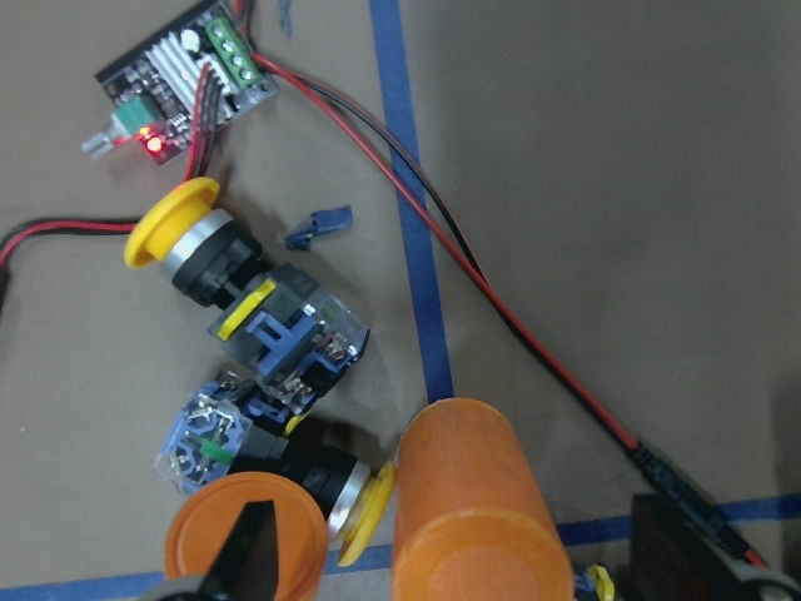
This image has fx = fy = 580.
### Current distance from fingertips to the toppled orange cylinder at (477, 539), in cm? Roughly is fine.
Roughly 2 centimeters.

